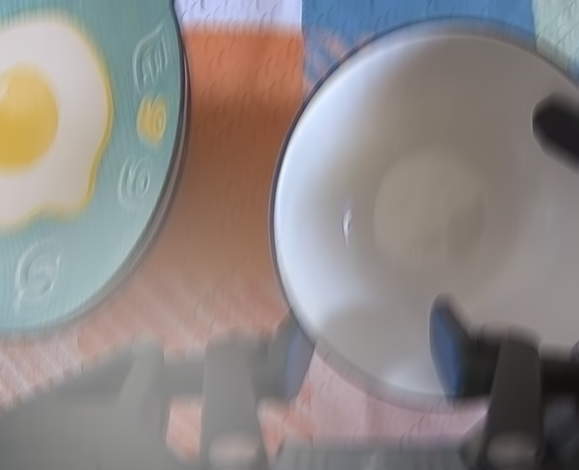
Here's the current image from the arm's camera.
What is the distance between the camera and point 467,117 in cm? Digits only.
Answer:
14.0
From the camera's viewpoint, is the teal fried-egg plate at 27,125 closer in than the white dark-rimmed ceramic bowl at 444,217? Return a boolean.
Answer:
false
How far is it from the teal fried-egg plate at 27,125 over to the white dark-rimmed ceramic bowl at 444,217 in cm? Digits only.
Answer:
19.7
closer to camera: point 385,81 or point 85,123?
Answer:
point 385,81
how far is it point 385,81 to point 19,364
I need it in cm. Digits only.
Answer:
24.7
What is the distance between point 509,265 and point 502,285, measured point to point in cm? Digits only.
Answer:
0.8
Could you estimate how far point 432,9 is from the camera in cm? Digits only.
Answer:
21.5
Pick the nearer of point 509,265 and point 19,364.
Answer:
point 509,265
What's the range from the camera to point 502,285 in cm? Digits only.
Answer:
15.9
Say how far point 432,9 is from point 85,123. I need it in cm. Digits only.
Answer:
18.0
